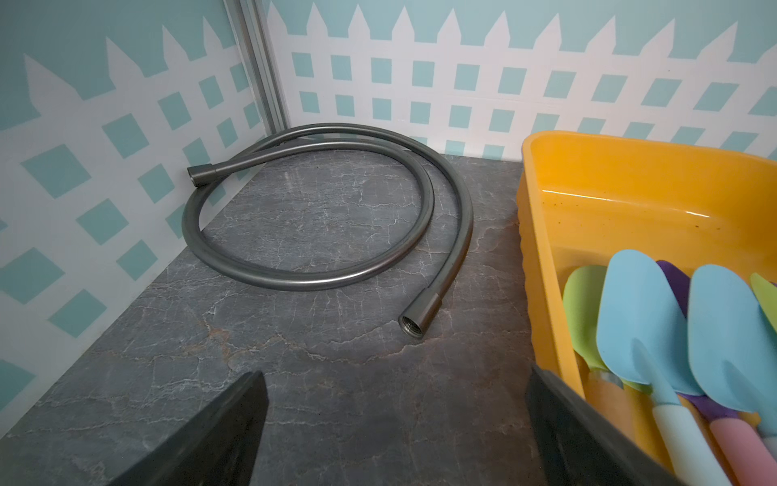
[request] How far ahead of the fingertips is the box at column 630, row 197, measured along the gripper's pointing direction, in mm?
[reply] approx. 230 millimeters
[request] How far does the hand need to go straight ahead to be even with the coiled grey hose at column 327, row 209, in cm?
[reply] approx. 22.8 centimeters
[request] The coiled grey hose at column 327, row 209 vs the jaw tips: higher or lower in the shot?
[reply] higher
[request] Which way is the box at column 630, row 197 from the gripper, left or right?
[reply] right
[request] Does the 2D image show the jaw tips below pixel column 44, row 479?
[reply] no
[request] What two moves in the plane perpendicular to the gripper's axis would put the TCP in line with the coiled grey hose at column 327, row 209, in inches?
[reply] 2.9 inches left, 1.1 inches down
